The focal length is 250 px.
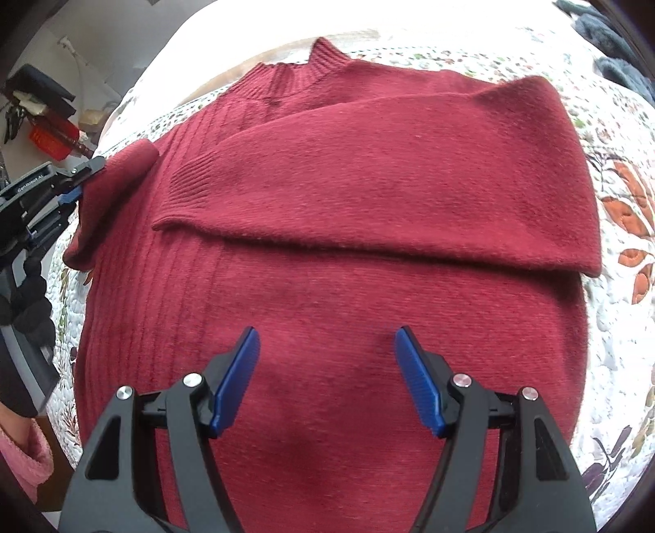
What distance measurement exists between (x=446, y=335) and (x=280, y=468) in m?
0.12

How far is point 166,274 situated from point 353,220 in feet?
0.52

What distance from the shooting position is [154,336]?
165mm

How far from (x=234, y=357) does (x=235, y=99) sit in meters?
0.28

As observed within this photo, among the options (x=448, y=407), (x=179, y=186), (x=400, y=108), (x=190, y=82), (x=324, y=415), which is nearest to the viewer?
(x=448, y=407)

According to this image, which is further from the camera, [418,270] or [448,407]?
[418,270]

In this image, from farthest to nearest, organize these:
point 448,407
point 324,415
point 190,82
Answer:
1. point 190,82
2. point 324,415
3. point 448,407

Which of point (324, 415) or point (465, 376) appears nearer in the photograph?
point (465, 376)

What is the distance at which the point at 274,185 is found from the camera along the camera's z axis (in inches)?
6.56

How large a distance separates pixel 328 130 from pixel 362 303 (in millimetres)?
126

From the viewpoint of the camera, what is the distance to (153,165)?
0.24 m

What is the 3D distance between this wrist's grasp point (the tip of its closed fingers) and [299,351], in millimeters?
21

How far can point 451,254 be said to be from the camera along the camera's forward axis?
127 mm

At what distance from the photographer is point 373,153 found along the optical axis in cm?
15.3

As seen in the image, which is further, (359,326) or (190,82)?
(190,82)

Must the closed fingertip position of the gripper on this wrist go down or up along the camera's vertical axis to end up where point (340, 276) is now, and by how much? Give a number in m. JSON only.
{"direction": "up", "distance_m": 0.033}

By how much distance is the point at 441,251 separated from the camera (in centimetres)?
12.9

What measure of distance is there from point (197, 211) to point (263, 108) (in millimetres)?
126

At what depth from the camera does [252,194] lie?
0.17 meters

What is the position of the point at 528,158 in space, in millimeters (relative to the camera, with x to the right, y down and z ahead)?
(141, -78, 122)

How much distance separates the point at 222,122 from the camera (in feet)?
0.73

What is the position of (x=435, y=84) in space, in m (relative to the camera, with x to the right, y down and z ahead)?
(0.098, -0.170, 0.170)

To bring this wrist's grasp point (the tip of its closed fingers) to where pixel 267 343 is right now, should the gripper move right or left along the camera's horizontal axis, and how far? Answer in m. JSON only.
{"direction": "left", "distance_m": 0.038}

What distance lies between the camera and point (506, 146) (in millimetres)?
132

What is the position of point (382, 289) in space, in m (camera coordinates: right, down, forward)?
(0.029, 0.011, 0.136)

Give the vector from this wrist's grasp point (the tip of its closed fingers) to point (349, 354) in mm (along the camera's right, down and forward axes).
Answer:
(10, 9, 1)

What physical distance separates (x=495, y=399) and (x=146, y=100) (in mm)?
747
